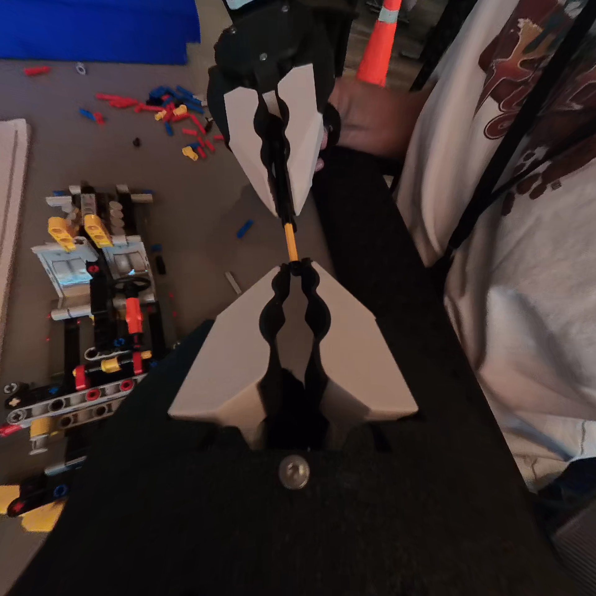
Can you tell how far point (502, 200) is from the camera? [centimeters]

21.8

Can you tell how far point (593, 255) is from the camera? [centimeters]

16.9

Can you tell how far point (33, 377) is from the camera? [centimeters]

15.6

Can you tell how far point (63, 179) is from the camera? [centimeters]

22.3

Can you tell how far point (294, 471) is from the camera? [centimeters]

5.2

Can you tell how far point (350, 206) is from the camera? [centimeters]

27.1

